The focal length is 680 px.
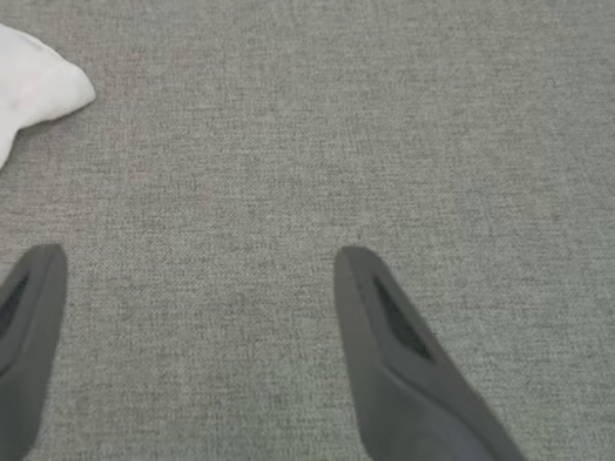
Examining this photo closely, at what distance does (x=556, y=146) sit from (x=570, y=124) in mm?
11

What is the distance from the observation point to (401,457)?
8.9cm

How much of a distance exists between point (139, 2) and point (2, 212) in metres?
0.093

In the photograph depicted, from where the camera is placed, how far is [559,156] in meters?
0.224

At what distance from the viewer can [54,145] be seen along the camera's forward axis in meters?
0.200

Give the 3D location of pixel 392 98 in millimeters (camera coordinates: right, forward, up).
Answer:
(27, 226, 43)

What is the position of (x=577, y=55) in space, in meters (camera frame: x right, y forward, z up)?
(0.092, 0.246, 0.061)

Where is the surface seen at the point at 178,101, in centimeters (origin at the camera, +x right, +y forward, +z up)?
(-4.1, 21.4, 4.1)

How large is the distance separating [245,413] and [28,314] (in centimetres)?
9.8

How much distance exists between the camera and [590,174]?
222mm

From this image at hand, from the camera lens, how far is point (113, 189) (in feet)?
0.646

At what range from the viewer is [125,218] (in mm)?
194

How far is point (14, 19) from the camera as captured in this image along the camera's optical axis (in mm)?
221

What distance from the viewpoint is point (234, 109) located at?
21.5cm

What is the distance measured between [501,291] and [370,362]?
0.379 feet

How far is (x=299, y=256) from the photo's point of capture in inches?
7.72

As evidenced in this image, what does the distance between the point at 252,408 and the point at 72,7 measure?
15.0cm
